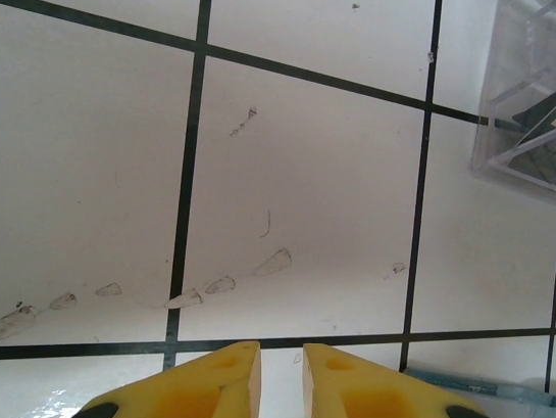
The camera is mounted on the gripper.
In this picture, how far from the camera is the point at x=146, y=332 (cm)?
13.0 centimeters
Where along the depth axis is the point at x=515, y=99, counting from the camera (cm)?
18.4 centimeters
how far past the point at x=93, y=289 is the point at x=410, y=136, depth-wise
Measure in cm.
4.8 centimeters
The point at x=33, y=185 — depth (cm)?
11.6 centimeters
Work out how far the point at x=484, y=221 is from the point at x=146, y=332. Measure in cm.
15.6 centimeters
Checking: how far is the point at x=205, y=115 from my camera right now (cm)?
13.6 centimeters
